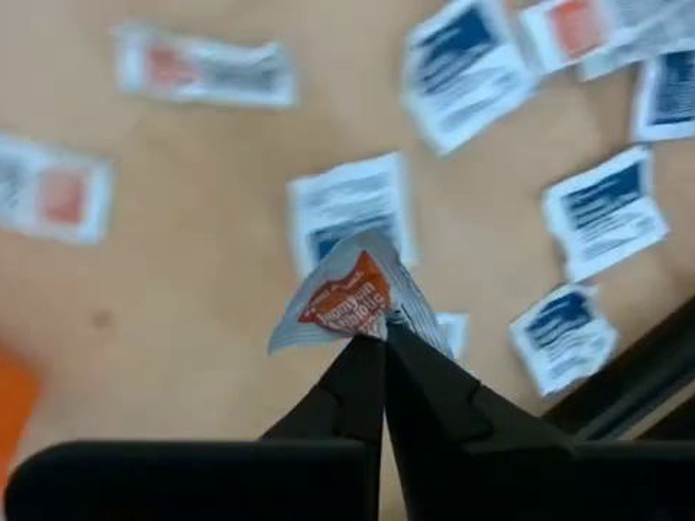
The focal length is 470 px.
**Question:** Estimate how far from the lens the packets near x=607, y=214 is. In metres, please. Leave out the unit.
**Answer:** 0.208

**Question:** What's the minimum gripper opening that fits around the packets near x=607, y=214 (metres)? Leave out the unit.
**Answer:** 0.047

